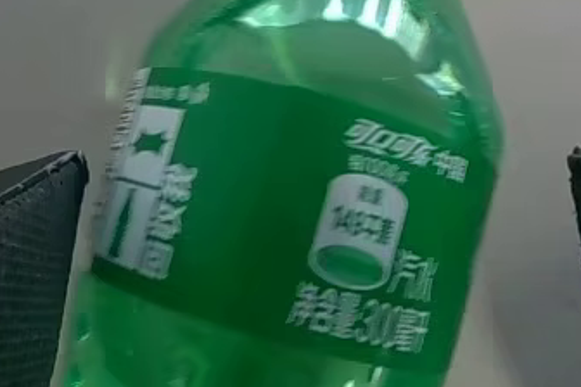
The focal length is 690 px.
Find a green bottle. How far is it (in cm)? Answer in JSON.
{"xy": [291, 241], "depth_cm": 8.7}
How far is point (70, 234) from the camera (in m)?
0.090
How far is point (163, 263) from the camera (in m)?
0.090
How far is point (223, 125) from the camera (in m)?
0.090
